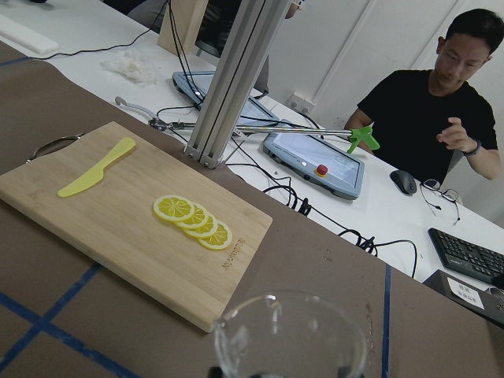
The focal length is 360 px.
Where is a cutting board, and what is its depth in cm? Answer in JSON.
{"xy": [107, 220], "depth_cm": 47.7}
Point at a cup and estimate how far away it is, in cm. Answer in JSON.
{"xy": [284, 334], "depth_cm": 24.6}
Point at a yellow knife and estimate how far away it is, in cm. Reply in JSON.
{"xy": [93, 176], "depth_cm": 51.9}
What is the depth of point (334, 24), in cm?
223.8
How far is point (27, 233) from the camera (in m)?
0.44
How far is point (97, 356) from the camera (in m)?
0.37
